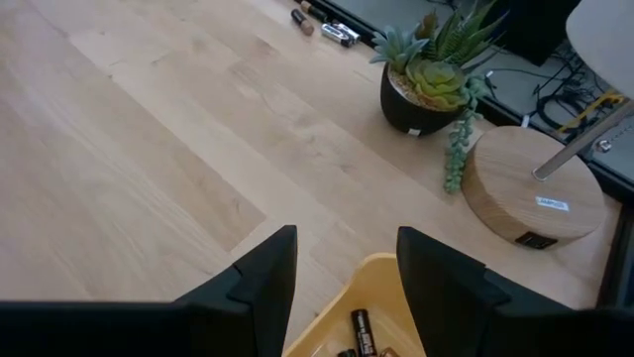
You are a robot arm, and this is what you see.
You're looking through the wrist camera. How would you move to aim straight at the battery @ column 364, row 336 in centimeters? Number only. Count right and down as positive.
2.4, 14.0
You're looking through the wrist camera. How would you move to aim straight at the potted plant in centimeters? Number only. Positive means right and down.
10.0, -2.8
You're looking through the wrist camera. How would you move to aim straight at the yellow tray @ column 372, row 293 in centimeters? Number only. Positive means right and down.
3.1, 11.3
Still short of the battery @ column 364, row 336 after the jaws advance 3.9cm straight ahead? Answer yes or no.
Yes
